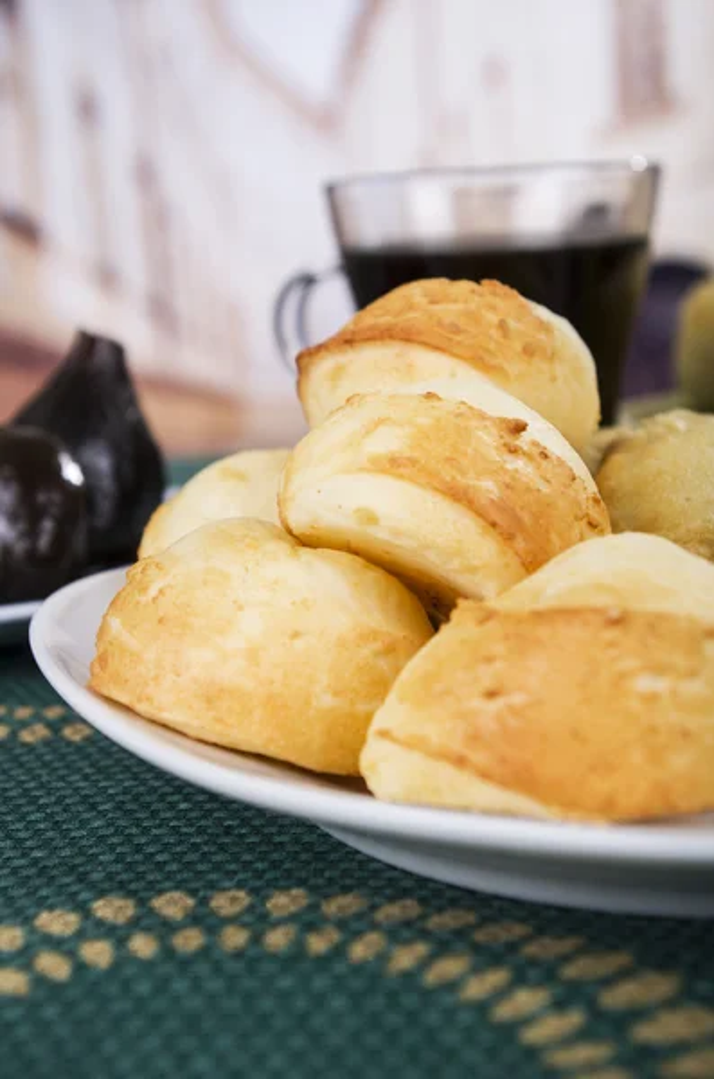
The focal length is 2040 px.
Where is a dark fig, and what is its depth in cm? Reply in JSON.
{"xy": [103, 443], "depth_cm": 47.3}
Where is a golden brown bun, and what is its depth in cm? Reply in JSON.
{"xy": [259, 644], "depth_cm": 32.1}
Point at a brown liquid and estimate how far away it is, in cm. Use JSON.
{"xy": [540, 279], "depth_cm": 49.4}
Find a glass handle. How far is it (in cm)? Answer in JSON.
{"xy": [295, 313], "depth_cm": 53.9}
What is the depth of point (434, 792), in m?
0.299
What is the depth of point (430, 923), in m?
0.307
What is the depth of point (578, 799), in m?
0.292
